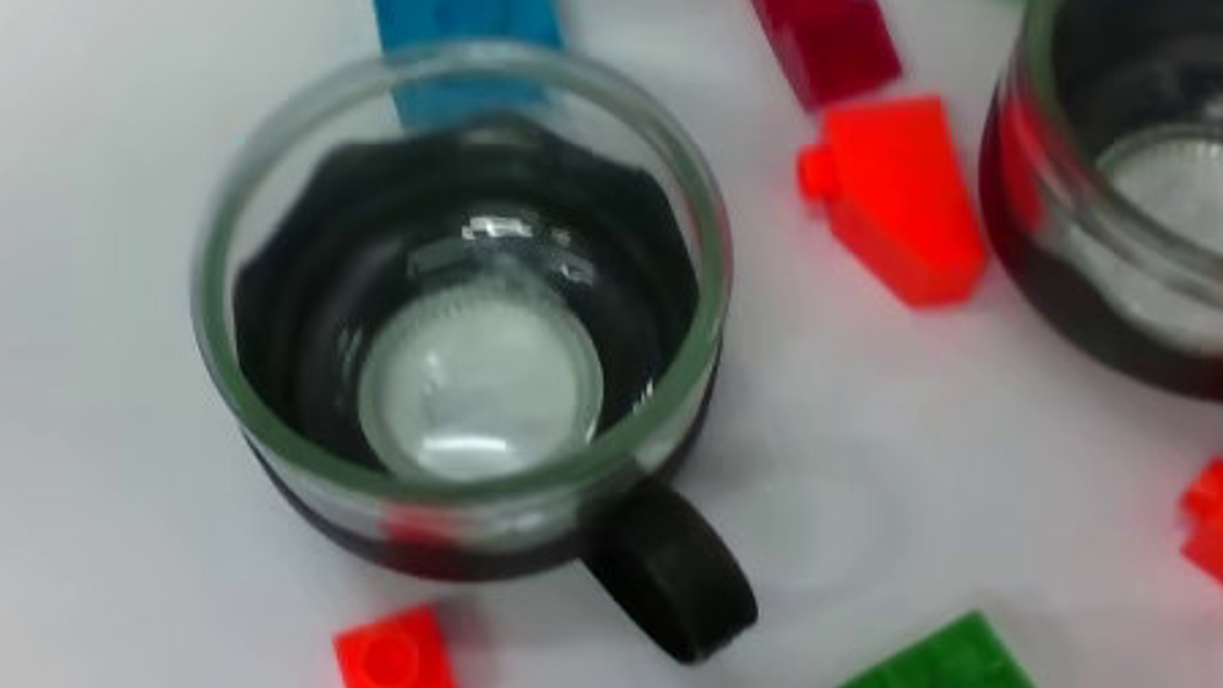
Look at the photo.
How wide is the cup near (463,259) from the gripper's point of view? Give it in metres. Return JSON.
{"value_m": 0.073}

